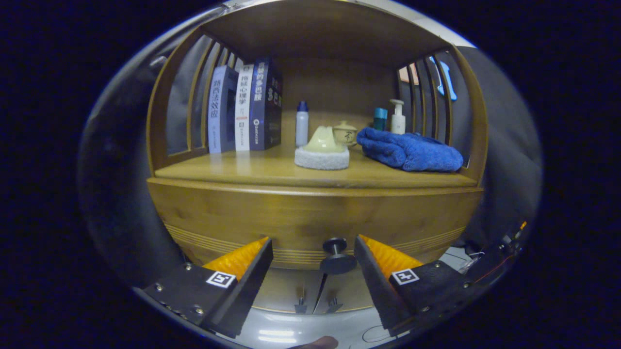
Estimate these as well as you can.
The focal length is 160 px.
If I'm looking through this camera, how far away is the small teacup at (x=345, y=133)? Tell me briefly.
Close to 372 mm.
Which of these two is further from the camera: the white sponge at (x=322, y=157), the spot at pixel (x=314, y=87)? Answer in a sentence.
The spot at pixel (x=314, y=87) is the farther one.
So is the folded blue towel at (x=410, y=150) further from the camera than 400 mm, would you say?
No
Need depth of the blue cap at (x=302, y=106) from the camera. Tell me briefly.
About 356 mm.
